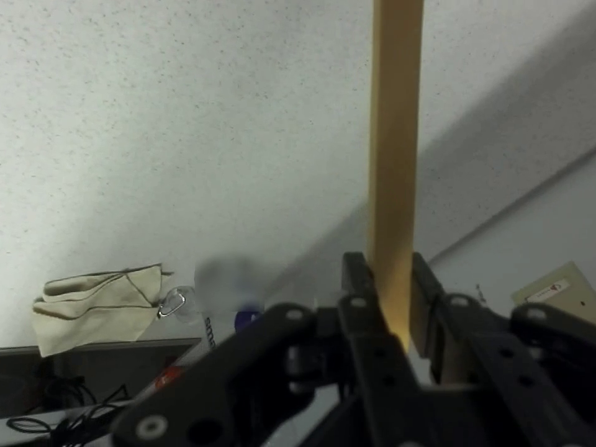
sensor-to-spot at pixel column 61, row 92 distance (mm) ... 328
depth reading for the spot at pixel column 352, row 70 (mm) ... 405
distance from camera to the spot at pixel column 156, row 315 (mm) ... 673
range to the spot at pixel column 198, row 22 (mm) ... 317
